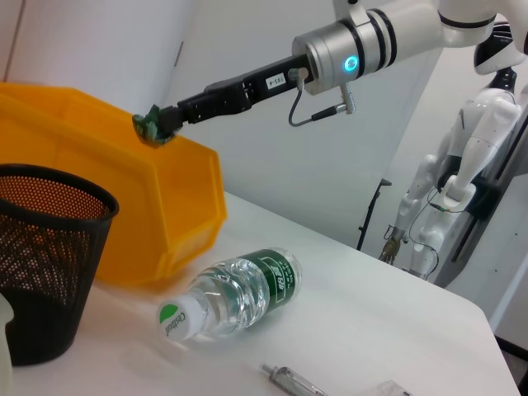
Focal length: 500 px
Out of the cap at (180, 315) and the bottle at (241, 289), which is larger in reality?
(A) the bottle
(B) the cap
A
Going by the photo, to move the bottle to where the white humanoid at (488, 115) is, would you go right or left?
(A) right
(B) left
A
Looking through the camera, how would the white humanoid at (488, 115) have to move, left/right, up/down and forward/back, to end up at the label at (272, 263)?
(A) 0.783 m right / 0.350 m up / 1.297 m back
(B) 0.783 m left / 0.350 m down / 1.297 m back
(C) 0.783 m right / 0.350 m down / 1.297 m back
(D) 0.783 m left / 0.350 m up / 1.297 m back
B
